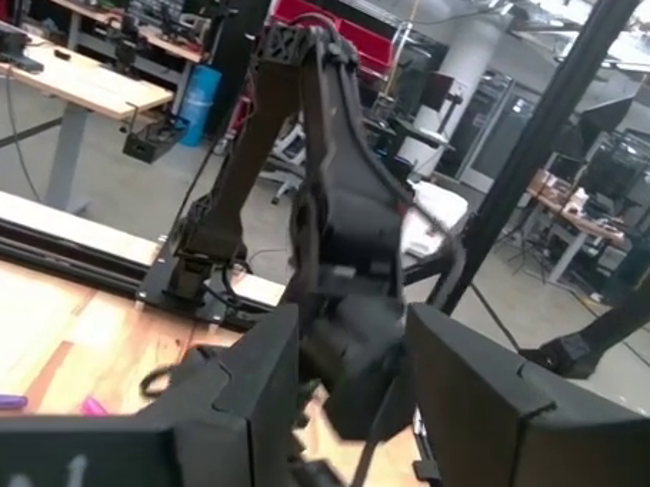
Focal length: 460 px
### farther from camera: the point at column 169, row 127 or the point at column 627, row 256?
The point at column 627, row 256 is further.

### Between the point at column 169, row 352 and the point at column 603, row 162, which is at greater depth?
The farther one is the point at column 603, row 162.

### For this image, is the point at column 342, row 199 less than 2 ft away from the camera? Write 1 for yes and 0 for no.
1

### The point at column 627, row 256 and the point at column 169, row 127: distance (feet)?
I get 16.6 ft.

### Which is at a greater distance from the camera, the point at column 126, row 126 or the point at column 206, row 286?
I'd go with the point at column 126, row 126.

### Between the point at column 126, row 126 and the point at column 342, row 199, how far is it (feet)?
Looks like 5.6 ft.

